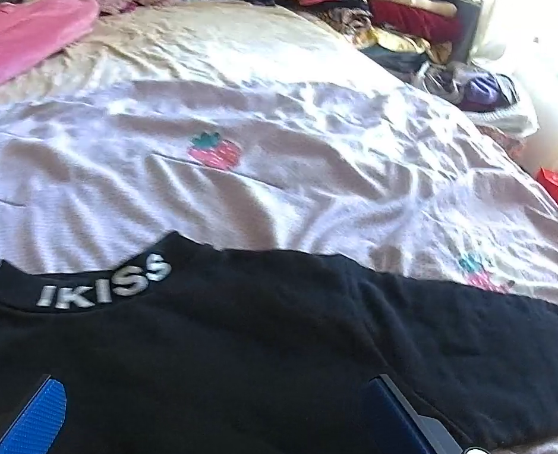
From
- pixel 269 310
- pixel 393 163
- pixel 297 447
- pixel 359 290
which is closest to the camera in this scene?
pixel 297 447

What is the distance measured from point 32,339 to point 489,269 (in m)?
0.385

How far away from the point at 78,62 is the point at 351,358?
765mm

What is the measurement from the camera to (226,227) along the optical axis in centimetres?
29.6

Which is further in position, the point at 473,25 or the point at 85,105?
the point at 473,25

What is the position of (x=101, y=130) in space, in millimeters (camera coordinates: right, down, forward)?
(-191, -114, 365)

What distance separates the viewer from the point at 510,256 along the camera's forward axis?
1.103ft

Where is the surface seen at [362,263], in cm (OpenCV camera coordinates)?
(6.8, 2.7, 28.9)

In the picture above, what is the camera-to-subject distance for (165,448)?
15.4 centimetres

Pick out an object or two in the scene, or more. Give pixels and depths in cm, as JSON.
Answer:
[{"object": "black sweater", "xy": [212, 376], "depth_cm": 19.1}]

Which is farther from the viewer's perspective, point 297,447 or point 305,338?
point 305,338

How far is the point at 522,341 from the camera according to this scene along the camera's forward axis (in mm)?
244

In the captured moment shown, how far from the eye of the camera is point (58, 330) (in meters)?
0.188

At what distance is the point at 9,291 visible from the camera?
193 millimetres

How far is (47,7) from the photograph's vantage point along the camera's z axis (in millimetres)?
695

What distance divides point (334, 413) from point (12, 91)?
2.415 feet

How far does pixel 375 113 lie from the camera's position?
51.5cm
